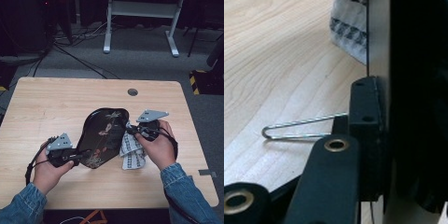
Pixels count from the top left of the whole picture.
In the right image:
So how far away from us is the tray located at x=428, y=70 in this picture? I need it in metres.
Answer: 0.059 m
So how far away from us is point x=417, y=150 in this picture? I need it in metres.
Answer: 0.068 m
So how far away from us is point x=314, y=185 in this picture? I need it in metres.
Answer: 0.064 m
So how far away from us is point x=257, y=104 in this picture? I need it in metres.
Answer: 0.225 m
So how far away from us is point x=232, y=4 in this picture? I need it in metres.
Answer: 0.311 m
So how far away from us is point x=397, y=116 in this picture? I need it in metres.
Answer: 0.066 m
